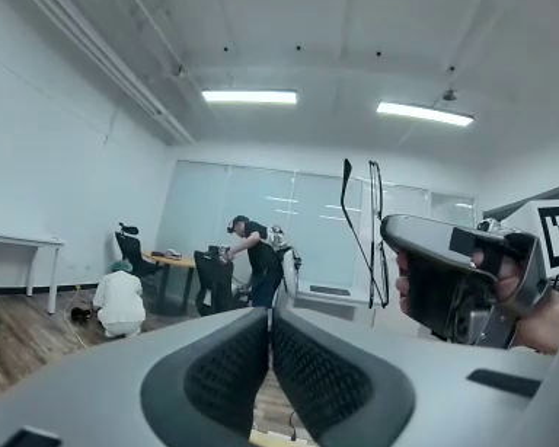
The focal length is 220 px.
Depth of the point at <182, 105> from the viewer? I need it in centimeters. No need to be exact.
352 cm
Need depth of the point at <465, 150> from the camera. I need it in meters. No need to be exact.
3.45 m
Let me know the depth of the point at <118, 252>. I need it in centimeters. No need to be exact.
304 cm
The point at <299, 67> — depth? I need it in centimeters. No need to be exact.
279 cm
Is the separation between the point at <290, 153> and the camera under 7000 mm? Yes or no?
Yes
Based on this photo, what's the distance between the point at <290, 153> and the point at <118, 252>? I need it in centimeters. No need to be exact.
330 cm
